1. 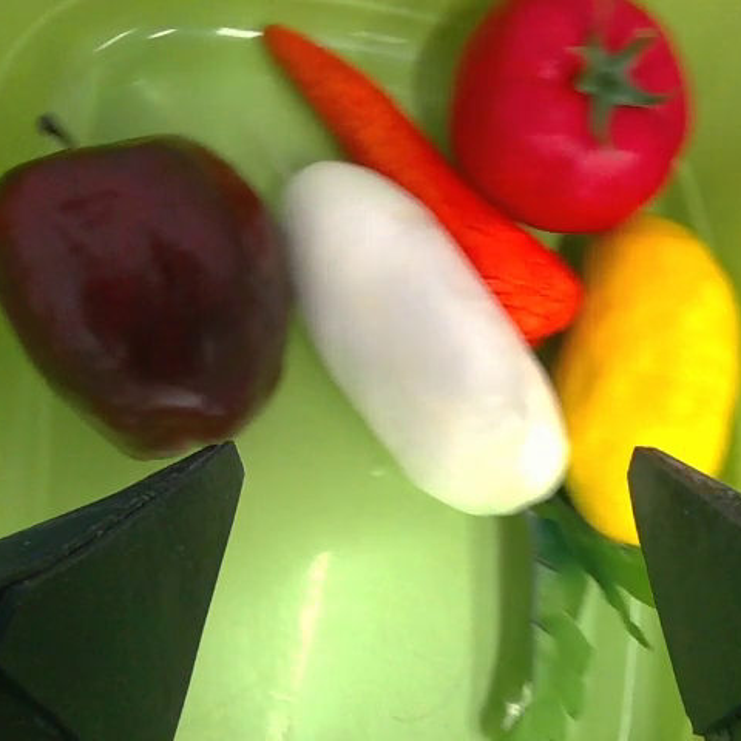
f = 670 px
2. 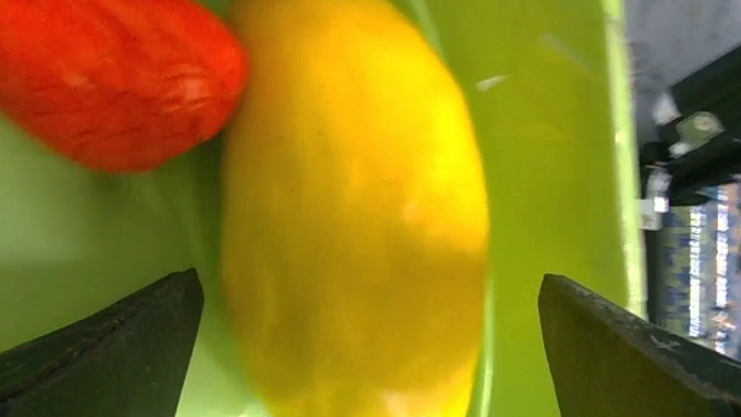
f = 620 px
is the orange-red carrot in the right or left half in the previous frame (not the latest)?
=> Right
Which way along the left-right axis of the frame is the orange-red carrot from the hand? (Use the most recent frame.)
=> Left
